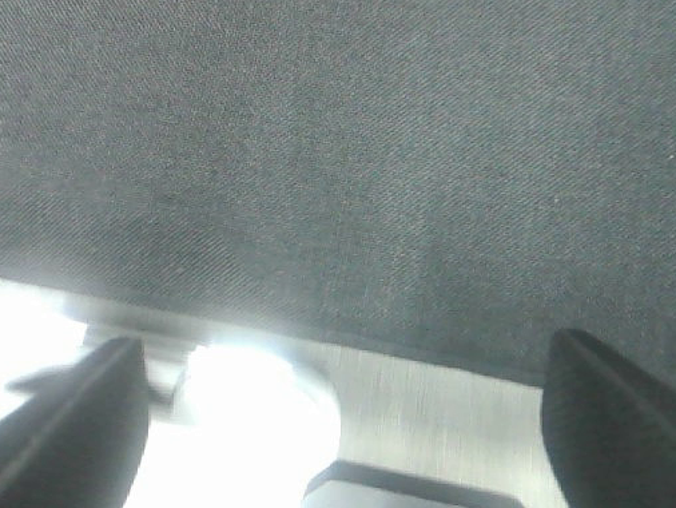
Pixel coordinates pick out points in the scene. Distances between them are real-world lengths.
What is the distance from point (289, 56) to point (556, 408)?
0.792 feet

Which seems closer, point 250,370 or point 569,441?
point 569,441

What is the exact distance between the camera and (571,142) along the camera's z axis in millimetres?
303

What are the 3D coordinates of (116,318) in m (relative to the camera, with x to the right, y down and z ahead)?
(-0.103, 0.030, 0.317)

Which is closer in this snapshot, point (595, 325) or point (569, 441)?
point (569, 441)

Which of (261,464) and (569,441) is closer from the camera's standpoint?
(569,441)

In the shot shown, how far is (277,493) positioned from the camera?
1.013ft

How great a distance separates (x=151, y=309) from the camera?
0.315m

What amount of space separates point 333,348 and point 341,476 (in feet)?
0.176

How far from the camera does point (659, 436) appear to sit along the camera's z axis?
0.085 metres

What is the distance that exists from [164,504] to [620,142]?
0.861 feet

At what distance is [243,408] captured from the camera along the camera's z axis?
0.311m

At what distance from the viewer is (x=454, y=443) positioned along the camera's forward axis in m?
0.305

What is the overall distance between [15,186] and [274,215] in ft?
0.416

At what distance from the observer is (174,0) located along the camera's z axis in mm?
322

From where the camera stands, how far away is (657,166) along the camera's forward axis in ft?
0.981

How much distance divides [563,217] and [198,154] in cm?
17.2

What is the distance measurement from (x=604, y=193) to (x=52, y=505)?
0.271 meters

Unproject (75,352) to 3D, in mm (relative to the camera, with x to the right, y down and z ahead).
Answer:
(-122, 45, 317)

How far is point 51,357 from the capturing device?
317mm

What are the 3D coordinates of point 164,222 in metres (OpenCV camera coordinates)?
(-0.082, -0.015, 0.317)
